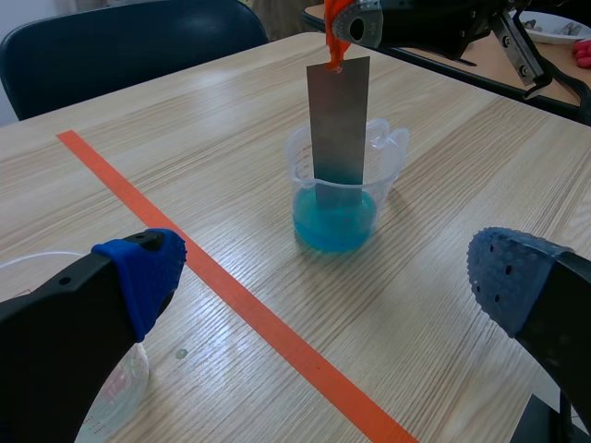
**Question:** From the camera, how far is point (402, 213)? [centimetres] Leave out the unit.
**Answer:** 37

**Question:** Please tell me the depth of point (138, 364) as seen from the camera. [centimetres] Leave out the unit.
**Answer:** 23

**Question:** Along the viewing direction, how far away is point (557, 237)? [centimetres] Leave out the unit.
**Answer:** 35

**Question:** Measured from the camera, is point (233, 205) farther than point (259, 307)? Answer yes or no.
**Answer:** yes

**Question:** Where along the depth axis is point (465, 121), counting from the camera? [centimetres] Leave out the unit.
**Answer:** 50

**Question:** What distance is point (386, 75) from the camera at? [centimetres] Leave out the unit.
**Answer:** 60

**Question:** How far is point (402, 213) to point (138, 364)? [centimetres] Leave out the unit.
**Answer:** 27

